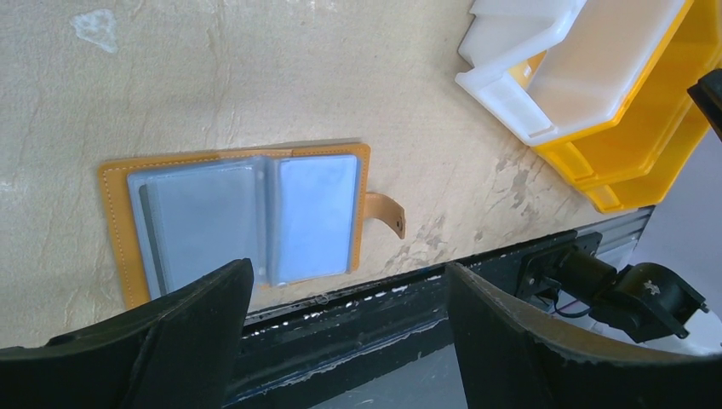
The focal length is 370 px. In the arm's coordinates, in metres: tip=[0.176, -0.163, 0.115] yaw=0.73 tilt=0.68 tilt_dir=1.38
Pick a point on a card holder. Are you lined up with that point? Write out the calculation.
Card holder: pixel (272, 206)
Spot straight below the gripper: (262, 185)
Offset right in the image: about 0.004 m
Offset up in the image: about -0.014 m
Image right, in the arm's axes = (cos(yaw), sin(yaw)) = (cos(0.73), sin(0.73)) = (0.745, 0.667)
Image up, in the arm's axes = (-sin(yaw), cos(yaw)) = (-0.667, 0.745)
Move = offset right * image right + offset up * image up = 0.004 * (0.745, 0.667) + (-0.014) * (-0.667, 0.745) = (0.012, -0.008) m
Target = tip + move = (0.176, -0.163) + (0.012, -0.008) = (0.188, -0.171) m
Length of the move = sqrt(0.012^2 + (-0.008)^2) = 0.014 m
Lined up (within 0.02 m)? 0.014 < 0.02, so yes
